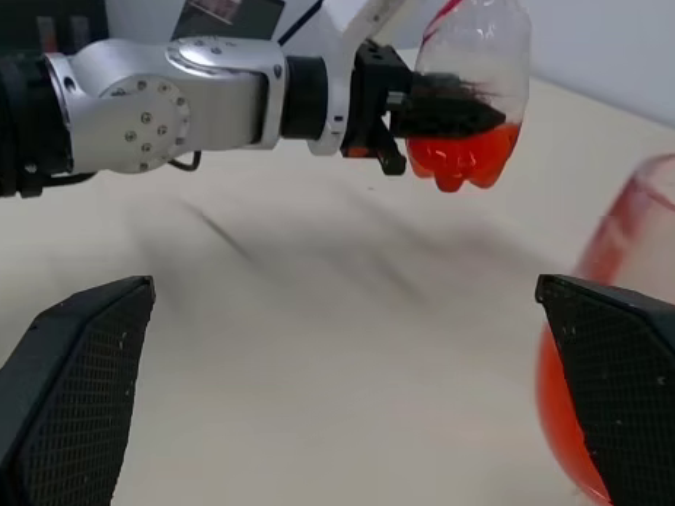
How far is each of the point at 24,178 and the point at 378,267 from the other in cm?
23.1

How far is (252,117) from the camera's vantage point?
12.23 inches

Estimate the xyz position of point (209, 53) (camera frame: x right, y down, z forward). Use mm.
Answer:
(-66, -103, 289)

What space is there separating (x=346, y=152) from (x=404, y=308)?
0.346ft

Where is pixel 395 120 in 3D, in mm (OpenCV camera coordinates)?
(33, -76, 333)

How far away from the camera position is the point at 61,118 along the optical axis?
0.260 metres

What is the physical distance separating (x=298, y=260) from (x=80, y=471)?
0.332m

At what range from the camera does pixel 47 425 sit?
0.060 m

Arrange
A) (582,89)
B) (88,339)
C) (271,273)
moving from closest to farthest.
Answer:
(88,339)
(271,273)
(582,89)

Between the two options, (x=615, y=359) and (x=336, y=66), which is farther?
(x=336, y=66)

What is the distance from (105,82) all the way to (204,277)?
14.8cm

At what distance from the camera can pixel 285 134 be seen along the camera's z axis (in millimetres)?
328

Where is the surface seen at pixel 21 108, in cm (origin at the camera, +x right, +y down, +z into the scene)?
(-14.7, -6.7, 25.1)

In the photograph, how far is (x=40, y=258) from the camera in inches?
14.20

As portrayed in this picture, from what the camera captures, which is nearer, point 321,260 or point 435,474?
point 435,474

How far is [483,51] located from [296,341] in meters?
0.195

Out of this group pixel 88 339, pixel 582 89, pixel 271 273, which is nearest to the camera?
pixel 88 339

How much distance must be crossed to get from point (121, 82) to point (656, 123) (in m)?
0.685

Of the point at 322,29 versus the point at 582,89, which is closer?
the point at 322,29

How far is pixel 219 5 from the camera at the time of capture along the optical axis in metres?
1.084

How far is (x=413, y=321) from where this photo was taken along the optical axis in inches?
14.25

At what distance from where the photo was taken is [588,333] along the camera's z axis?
0.304ft

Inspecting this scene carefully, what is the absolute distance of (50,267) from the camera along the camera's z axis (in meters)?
0.355
